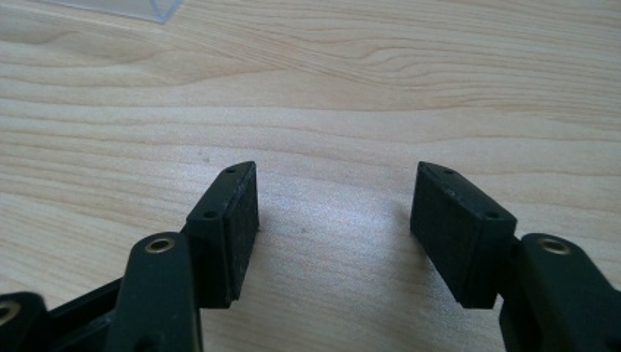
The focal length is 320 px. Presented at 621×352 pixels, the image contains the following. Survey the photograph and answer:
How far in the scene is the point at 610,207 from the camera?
0.113 meters

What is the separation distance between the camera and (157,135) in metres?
0.126

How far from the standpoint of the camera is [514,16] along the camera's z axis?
16.6 cm

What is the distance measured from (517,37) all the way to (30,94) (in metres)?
0.228

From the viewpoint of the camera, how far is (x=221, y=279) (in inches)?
2.71

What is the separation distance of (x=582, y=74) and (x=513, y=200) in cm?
8.2

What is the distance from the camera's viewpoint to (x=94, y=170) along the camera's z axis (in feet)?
0.388

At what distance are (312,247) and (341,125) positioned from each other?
52mm

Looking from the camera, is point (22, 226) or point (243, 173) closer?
point (243, 173)

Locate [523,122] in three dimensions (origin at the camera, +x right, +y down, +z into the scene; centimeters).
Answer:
(8.9, -2.2, 13.2)

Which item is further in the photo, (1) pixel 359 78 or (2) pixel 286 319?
(1) pixel 359 78

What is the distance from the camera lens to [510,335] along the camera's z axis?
6.5cm

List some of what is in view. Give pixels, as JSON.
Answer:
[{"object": "clear rack", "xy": [132, 6]}]

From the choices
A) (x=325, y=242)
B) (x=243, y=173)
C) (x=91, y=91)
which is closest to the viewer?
(x=243, y=173)

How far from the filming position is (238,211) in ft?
0.243

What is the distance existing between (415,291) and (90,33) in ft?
0.611

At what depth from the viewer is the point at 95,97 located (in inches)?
5.34

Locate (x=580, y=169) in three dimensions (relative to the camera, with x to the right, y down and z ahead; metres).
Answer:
(0.104, -0.002, 0.121)
